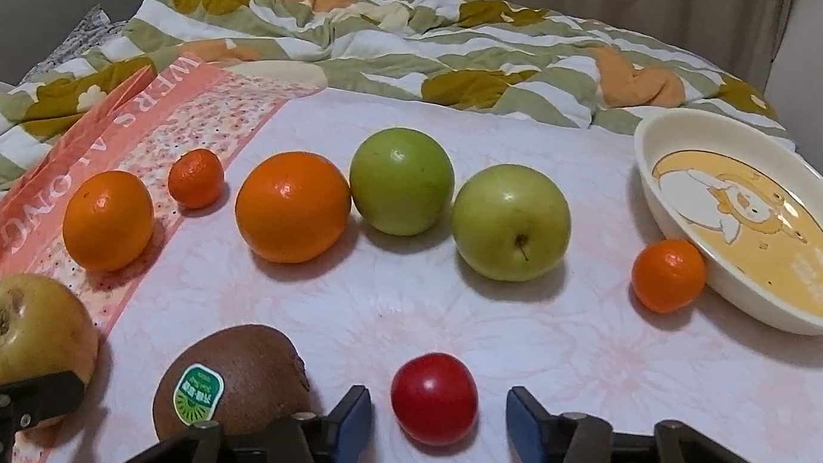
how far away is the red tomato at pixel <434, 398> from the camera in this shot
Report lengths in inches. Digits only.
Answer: 5.8
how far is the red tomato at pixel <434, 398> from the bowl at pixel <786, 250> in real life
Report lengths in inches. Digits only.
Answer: 10.1
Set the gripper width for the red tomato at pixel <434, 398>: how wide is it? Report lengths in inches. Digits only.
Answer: 1.2
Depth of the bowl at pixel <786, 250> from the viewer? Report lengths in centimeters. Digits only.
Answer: 22.9
